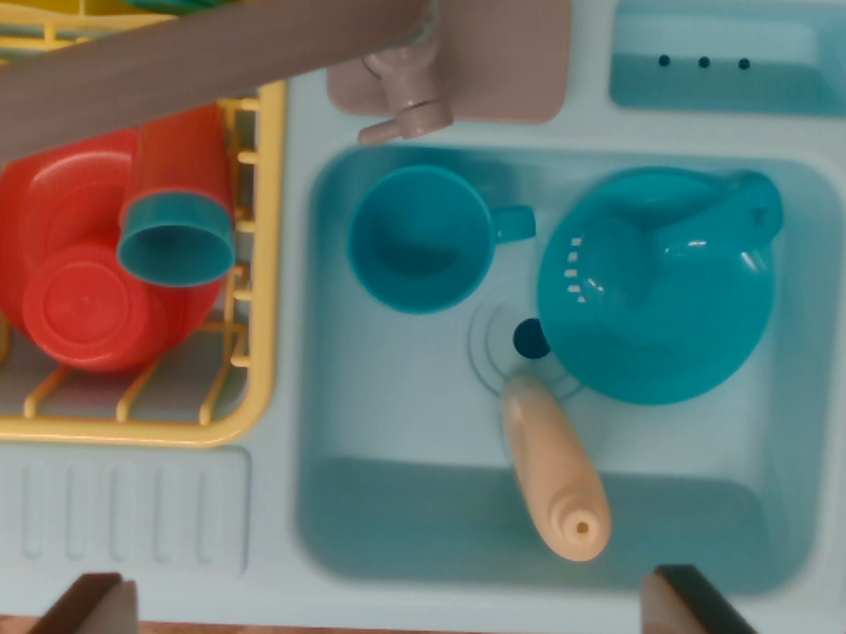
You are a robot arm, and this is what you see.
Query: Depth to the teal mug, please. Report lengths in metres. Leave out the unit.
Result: 0.434
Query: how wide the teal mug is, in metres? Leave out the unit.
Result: 0.057
